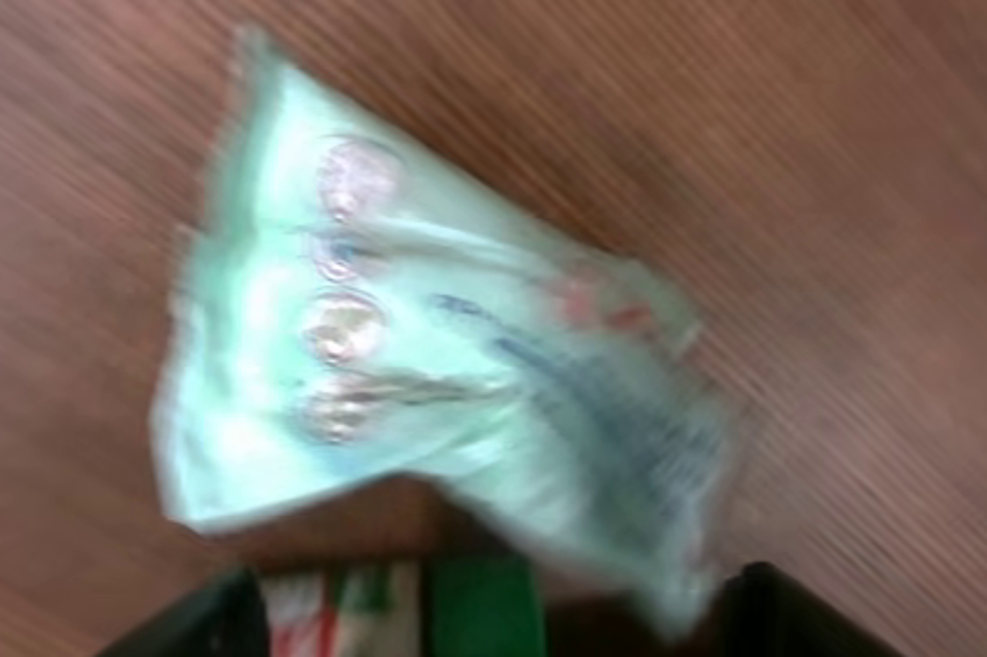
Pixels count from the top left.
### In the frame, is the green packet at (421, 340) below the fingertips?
no

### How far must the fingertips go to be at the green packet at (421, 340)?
0.078 m

